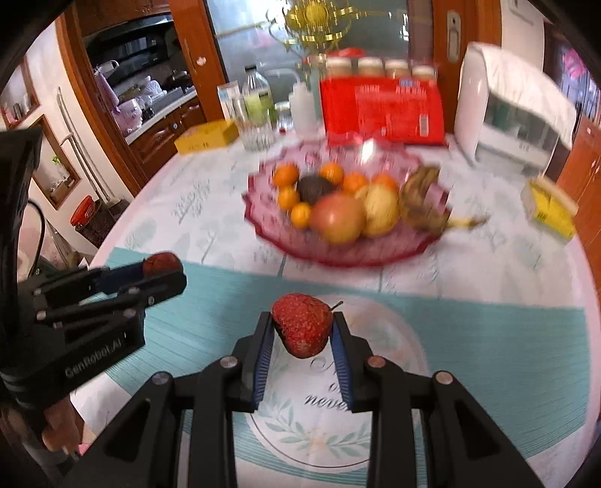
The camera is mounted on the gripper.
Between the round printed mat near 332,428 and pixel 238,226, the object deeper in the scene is pixel 238,226.
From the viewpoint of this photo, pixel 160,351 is 0.248 metres away.
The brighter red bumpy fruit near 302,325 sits 0.102 metres from the camera.
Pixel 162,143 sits 1.192 metres from the camera.
